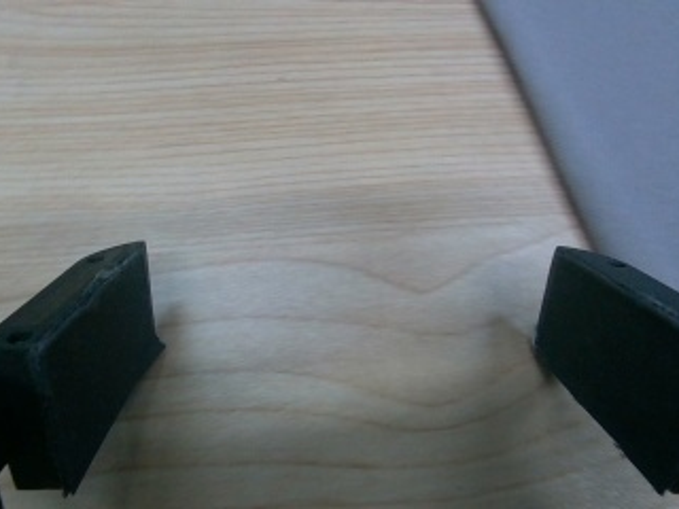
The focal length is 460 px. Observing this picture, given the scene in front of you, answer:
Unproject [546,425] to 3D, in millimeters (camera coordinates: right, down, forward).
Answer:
(40, 33, 92)

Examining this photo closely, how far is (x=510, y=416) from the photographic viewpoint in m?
0.092

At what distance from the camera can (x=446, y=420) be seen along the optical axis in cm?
9.1

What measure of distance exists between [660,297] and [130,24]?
0.149 metres

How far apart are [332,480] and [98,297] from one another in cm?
5.2

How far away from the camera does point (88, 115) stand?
118 mm

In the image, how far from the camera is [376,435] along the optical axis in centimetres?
8.8

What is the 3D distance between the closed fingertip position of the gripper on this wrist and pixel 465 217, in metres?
0.033

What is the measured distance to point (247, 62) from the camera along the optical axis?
0.131 meters

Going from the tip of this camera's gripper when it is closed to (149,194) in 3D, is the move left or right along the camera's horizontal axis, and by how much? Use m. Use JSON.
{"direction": "left", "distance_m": 0.048}

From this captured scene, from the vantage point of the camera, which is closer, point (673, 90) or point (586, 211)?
point (586, 211)

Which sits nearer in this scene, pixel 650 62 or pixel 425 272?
pixel 425 272

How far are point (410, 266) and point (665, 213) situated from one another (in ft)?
0.217

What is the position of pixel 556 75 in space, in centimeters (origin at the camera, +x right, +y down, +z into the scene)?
(6.3, -5.2, 13.8)

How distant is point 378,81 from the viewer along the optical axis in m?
0.131

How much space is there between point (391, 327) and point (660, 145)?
9.1 centimetres

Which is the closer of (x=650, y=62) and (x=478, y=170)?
(x=478, y=170)

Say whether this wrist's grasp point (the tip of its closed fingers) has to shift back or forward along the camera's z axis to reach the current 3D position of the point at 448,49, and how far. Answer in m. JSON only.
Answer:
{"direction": "forward", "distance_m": 0.026}

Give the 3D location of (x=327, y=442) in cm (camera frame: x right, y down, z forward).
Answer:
(-0.2, 3.6, 8.7)

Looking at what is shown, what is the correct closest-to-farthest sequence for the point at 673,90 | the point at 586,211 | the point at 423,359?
the point at 423,359, the point at 586,211, the point at 673,90

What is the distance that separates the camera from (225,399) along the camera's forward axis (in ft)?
0.292

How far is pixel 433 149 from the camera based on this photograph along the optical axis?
12.2 centimetres

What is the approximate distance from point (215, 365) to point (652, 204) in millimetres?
112

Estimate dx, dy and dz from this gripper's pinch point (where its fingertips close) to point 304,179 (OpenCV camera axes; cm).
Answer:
(-1.0, -2.5, 0.1)

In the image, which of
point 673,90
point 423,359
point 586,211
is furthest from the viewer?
point 673,90

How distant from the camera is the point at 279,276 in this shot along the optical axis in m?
0.102

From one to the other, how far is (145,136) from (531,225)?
100mm
